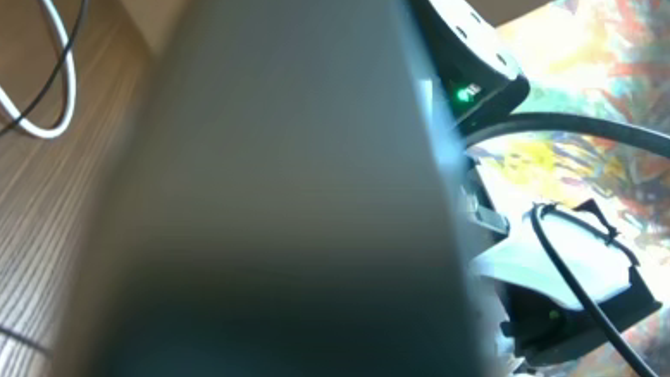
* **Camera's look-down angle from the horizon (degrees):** 10 degrees
